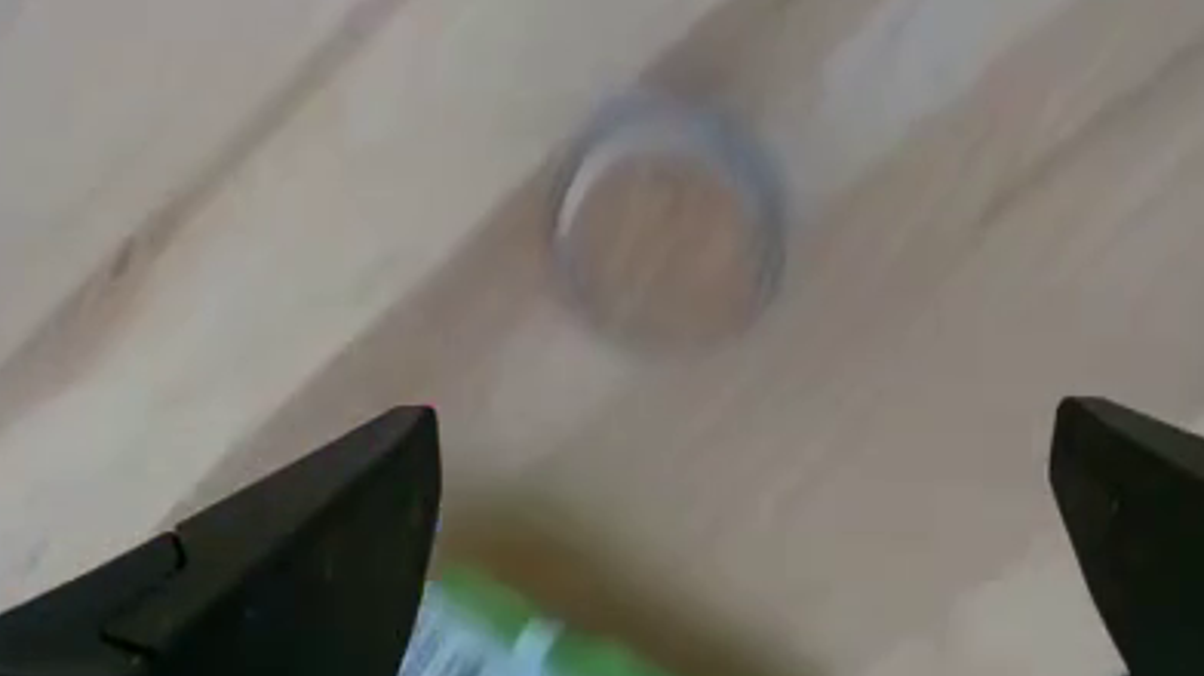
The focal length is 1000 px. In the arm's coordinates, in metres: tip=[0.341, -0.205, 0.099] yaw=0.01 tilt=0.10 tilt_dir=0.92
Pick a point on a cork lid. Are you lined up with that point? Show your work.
Cork lid: at (664, 262)
Where the gripper would land: (668, 219)
Offset right in the picture: about -0.001 m
Offset up in the picture: about -0.010 m
Picture right, in the arm's axes = (cos(yaw), sin(yaw)) = (cos(0.01), sin(0.01)) = (1.000, 0.010)
Picture up, in the arm's axes = (-sin(yaw), cos(yaw)) = (-0.010, 1.000)
Move = offset right * picture right + offset up * picture up = -0.001 * (1.000, 0.010) + (-0.010) * (-0.010, 1.000) = (-0.001, -0.010) m
Goal = tip + move = (0.341, -0.205) + (-0.001, -0.010) = (0.340, -0.215) m
Length of the move = sqrt((-0.001)^2 + (-0.010)^2) = 0.010 m
Lined up (within 0.02 m)? 0.010 < 0.02, so yes
